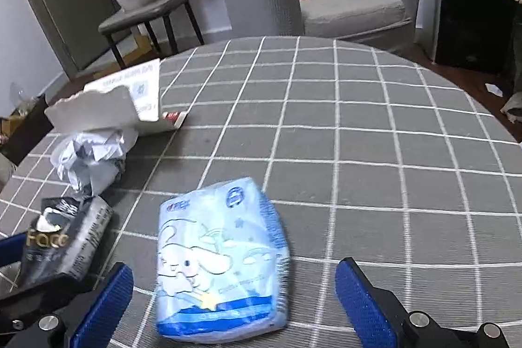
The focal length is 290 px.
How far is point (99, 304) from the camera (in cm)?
8.2
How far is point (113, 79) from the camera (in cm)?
19.9
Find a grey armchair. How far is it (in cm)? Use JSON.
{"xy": [377, 13], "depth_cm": 77.2}
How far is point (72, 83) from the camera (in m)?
1.98
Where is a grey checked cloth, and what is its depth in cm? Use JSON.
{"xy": [377, 162], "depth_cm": 15.8}
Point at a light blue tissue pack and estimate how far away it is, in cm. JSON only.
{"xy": [222, 263], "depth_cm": 12.3}
